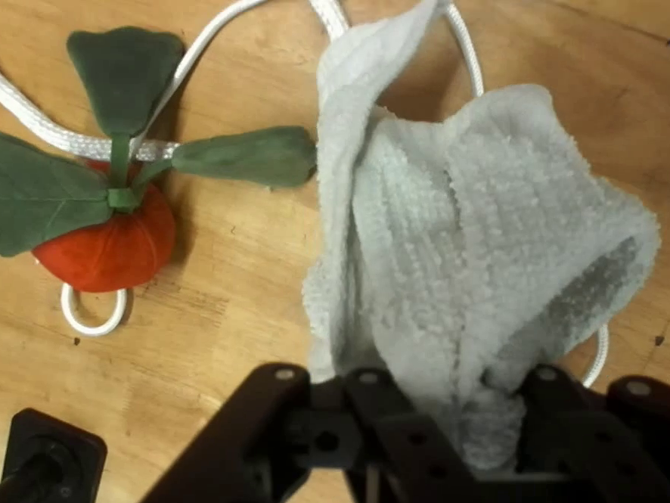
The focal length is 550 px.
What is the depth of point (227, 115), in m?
0.35
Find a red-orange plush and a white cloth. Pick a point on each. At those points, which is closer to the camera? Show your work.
Red-orange plush: at (105, 258), depth ≈ 31.6 cm
White cloth: at (488, 256), depth ≈ 12.7 cm
Comparison: 12.7 < 31.6
Closer to the camera: white cloth
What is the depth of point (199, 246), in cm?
37.6
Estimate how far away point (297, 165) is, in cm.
32.2
